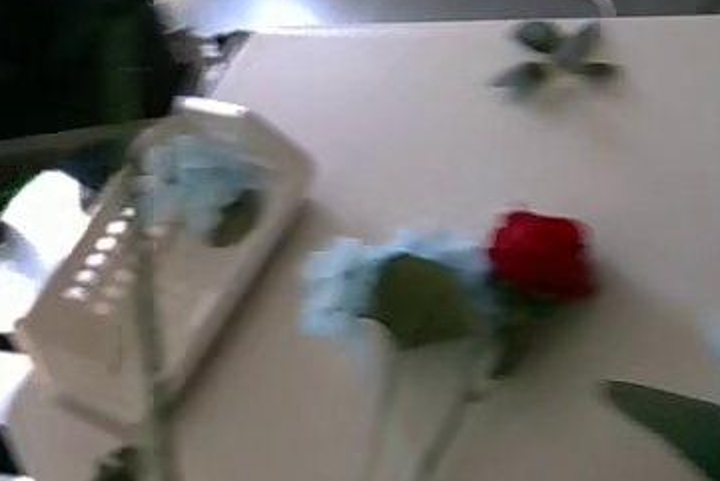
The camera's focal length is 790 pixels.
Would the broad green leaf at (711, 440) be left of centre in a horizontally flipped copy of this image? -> Yes.
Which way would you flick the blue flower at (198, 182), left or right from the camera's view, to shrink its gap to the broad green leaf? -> Right.
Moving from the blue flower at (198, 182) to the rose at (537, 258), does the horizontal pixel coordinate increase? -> Yes.
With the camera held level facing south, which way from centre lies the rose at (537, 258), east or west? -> West.
